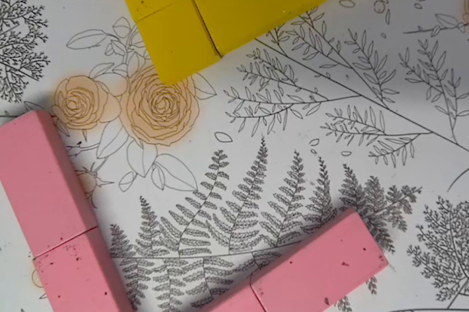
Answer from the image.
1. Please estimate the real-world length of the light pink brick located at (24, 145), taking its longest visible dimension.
about 6.0 cm
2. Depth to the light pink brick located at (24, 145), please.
about 21.5 cm
